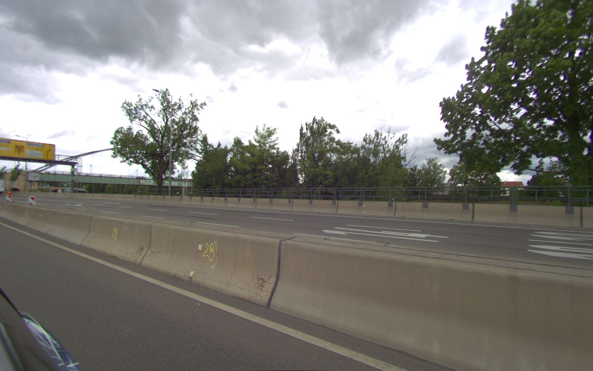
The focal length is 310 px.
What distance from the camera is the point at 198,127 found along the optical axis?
48889mm

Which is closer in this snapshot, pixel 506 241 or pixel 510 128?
pixel 506 241

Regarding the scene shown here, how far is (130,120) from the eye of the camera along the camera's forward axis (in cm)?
4680

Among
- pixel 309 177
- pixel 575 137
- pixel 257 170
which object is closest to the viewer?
pixel 575 137

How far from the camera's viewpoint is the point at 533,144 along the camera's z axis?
15962mm

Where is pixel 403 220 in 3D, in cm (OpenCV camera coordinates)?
(518, 165, 1435)

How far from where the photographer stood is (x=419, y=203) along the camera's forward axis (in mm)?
15090

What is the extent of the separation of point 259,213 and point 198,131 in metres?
33.4

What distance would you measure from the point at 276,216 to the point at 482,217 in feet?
32.4

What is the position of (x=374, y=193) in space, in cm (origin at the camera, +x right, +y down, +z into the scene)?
(648, 66, 2406)

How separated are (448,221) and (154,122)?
4310cm

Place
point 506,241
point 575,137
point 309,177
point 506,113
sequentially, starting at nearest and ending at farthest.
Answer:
point 506,241, point 506,113, point 575,137, point 309,177

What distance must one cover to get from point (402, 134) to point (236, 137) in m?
16.5

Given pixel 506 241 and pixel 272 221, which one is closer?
pixel 506 241

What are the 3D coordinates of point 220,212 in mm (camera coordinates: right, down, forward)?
(-4816, 1837, 20824)

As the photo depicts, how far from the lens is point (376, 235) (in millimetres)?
9977

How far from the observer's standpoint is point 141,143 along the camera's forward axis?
143 feet

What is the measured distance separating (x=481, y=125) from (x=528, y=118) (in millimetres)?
3935

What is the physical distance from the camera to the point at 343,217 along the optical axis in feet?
54.6

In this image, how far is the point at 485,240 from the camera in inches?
348

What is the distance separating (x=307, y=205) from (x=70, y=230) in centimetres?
1282

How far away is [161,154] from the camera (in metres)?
44.7

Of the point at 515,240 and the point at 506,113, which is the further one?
the point at 506,113
